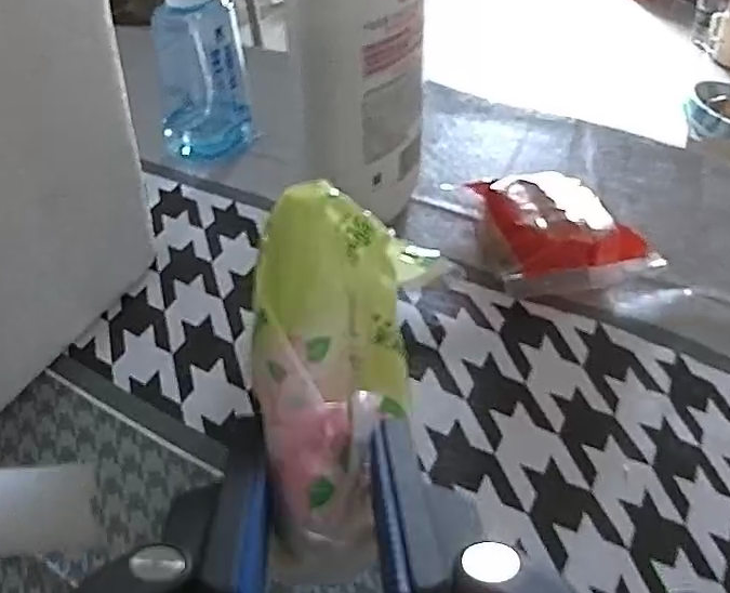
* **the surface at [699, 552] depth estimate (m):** 0.186
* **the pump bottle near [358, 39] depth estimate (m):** 0.228
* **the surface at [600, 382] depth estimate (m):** 0.239
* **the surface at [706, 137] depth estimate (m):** 1.380
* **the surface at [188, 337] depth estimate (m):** 0.256
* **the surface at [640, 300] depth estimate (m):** 0.268
